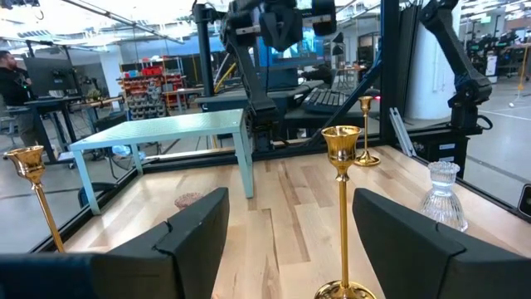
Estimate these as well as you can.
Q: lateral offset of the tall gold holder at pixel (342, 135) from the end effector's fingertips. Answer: Right by 47 millimetres
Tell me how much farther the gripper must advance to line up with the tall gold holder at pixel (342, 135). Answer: 103 millimetres
